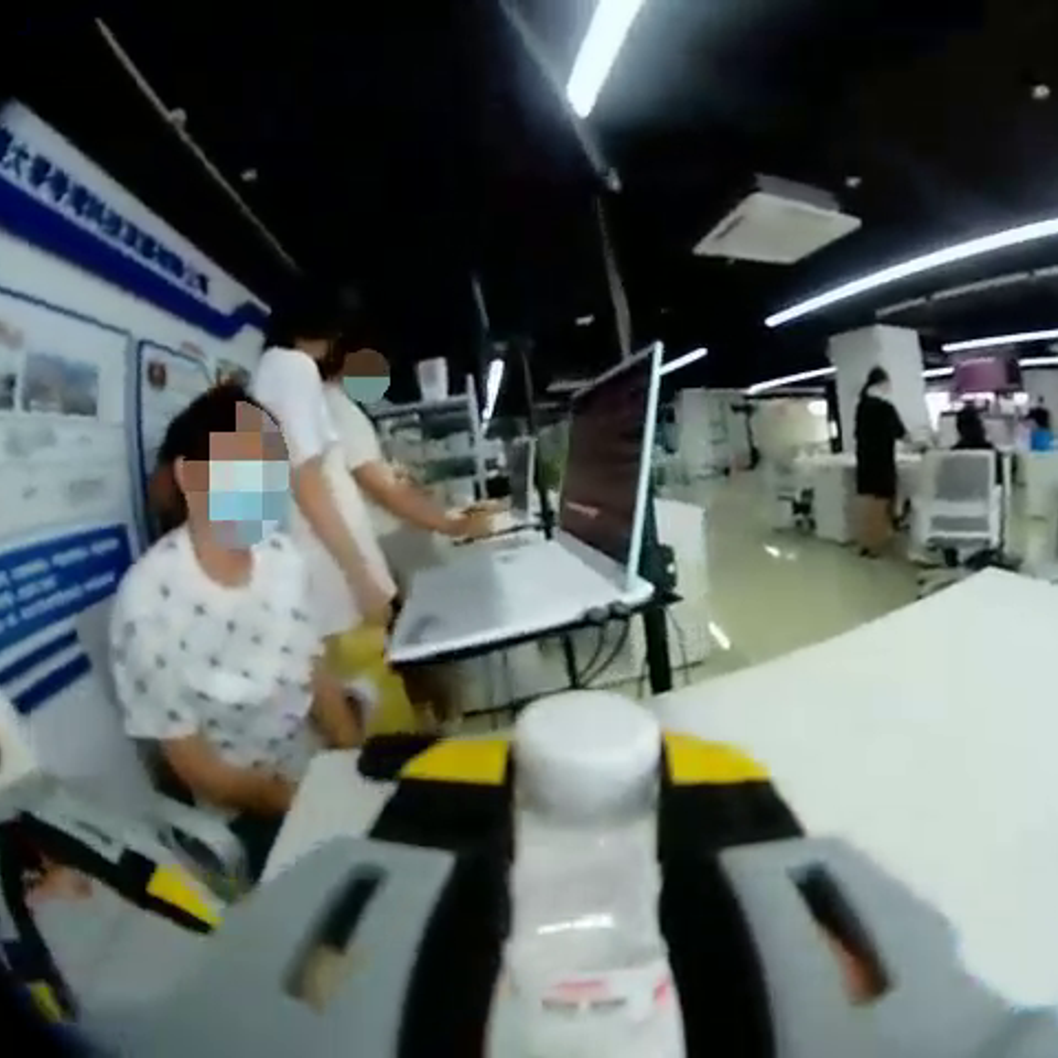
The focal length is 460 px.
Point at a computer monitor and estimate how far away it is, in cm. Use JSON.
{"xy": [607, 486], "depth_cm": 52.2}
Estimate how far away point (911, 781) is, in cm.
27.6
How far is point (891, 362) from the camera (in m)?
4.396
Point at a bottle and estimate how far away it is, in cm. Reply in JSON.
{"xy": [591, 759], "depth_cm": 9.4}
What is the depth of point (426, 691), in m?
1.336
